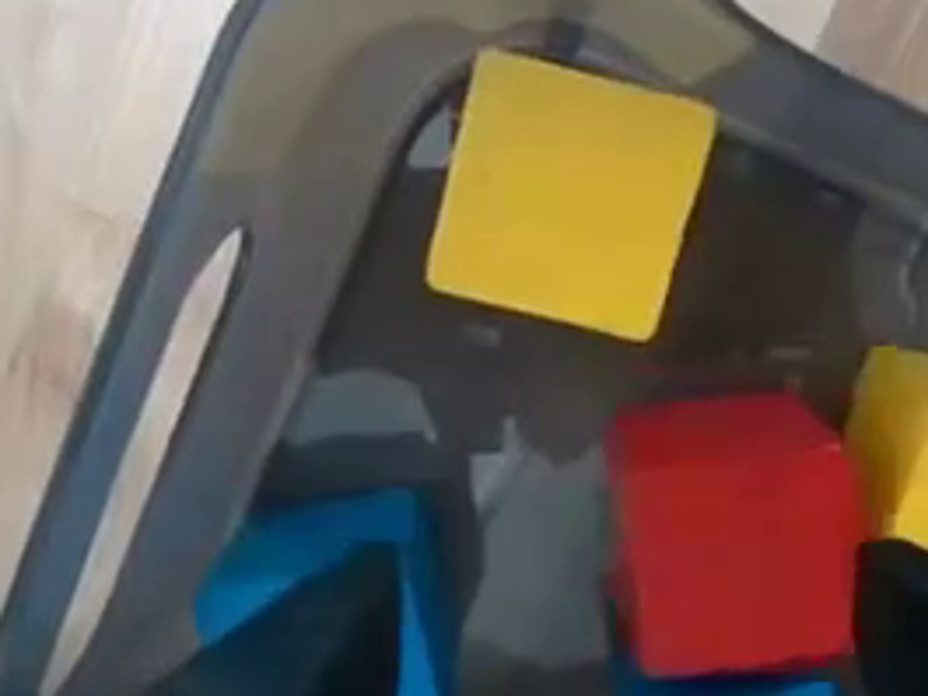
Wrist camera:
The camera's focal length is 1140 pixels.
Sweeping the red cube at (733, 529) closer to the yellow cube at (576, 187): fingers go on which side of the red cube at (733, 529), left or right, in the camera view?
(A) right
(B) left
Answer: (A)
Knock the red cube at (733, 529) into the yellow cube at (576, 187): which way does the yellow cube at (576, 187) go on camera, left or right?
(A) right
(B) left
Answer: (B)
